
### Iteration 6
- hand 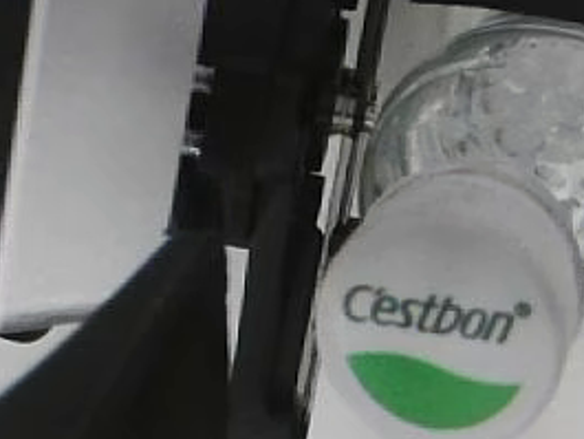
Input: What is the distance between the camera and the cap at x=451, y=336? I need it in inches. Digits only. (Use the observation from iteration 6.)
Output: 5.2

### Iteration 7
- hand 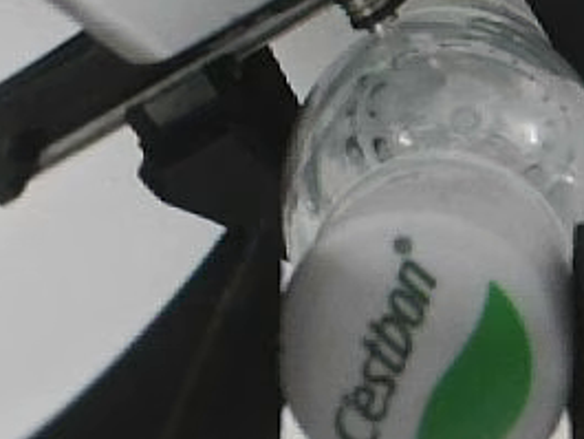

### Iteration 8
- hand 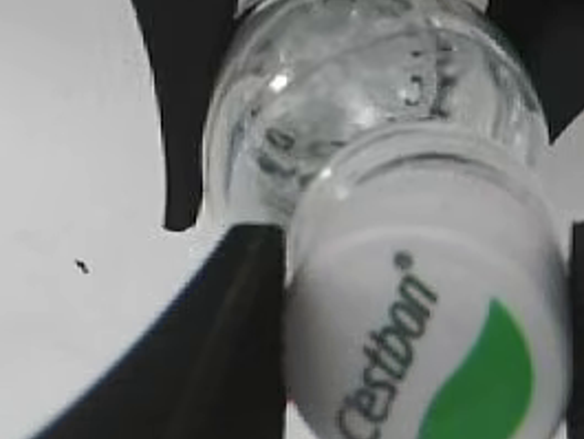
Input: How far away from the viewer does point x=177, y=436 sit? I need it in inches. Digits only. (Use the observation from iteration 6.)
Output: 4.1

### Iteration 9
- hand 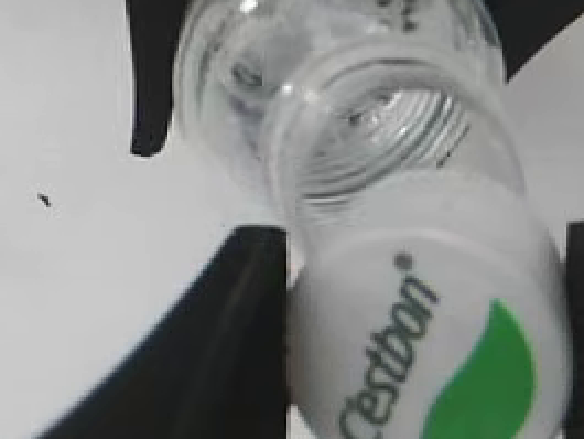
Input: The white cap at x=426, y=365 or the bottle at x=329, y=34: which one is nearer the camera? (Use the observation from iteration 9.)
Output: white cap
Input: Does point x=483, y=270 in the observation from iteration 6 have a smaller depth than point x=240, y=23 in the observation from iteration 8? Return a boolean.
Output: true
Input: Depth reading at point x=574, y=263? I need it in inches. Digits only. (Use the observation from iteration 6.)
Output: 5.3
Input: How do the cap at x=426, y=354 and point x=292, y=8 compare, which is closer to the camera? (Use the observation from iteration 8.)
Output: cap at x=426, y=354
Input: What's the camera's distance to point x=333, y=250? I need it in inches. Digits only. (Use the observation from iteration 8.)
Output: 4.4
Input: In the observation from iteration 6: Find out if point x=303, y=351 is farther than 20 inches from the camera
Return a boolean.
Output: false
